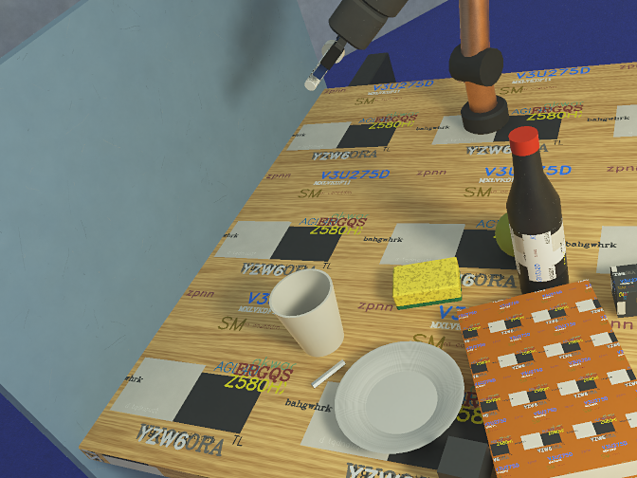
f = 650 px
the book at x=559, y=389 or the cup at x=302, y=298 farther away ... the cup
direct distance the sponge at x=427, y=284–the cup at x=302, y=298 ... 16 cm
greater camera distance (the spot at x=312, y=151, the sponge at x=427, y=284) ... the spot at x=312, y=151
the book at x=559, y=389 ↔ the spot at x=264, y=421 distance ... 35 cm
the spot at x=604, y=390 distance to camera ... 65 cm
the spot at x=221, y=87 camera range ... 111 cm
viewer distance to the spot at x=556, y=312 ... 74 cm
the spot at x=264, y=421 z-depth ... 80 cm
